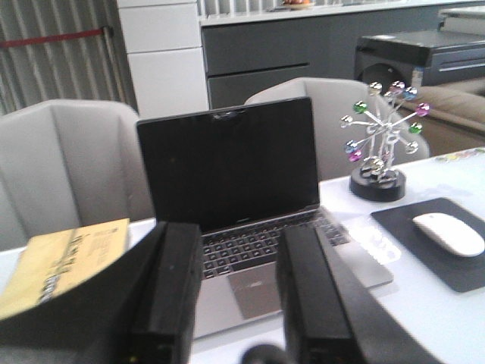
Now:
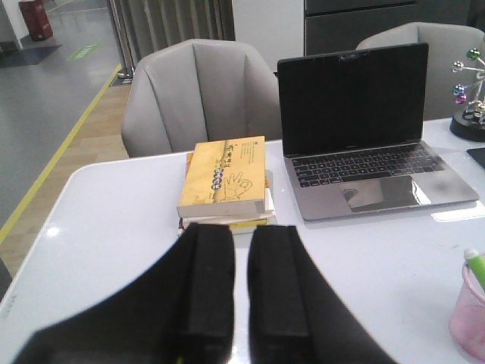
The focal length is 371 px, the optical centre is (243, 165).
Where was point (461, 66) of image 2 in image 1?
[349, 120]
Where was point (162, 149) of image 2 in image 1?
[10, 239]
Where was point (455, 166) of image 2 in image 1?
[360, 235]
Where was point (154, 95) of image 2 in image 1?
out of view
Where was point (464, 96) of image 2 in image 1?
[357, 153]
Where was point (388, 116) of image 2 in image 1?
[280, 181]
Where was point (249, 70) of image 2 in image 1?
[125, 133]
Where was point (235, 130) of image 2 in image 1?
[113, 205]
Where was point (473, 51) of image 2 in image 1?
[359, 104]
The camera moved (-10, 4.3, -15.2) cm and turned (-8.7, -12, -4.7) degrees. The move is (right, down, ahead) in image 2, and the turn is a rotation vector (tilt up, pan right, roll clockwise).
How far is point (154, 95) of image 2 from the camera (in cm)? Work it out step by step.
In image 1: out of view, so can't triangulate
Depth ~ 105.9 cm
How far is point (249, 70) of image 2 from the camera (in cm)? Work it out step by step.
In image 1: (125, 133)
Lens distortion: small
Corrected for the turn = (125, 133) rotated by (8.7, 12, 4.7) degrees = (210, 71)
Disparity in x = 210 - 249 = -39 px
Pixels from centre = 210 - 243 = -33 px
Depth = (focal length * move right - pixels from centre * move ahead) / disparity = (371 * (-10) - (-33) * (-15.2)) / (-39) = (-3710 - 501.6) / (-39) = -4211.6 / (-39) = 108.0 cm
